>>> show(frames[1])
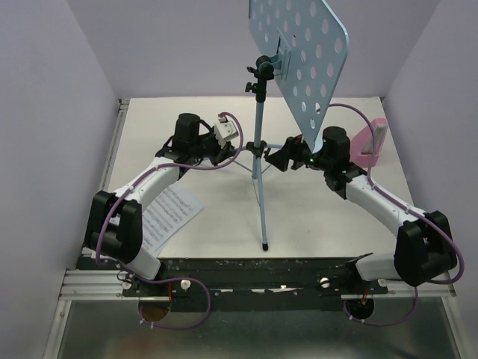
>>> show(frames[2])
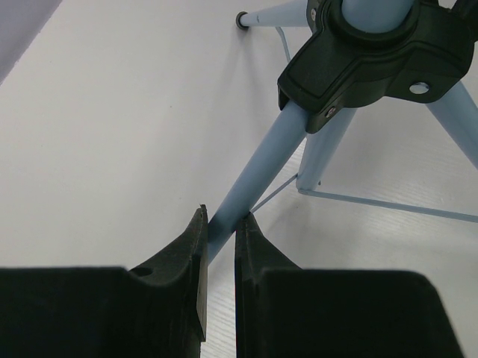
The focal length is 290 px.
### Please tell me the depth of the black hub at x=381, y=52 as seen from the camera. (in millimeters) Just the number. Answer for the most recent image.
87

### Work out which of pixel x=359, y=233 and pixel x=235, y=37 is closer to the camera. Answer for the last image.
pixel x=359, y=233

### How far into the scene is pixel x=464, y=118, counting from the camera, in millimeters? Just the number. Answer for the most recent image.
111

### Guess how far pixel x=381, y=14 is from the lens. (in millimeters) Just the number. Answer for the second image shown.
83

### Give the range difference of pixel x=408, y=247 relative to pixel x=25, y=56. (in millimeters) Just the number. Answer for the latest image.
-123

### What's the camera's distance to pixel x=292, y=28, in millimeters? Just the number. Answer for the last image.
375

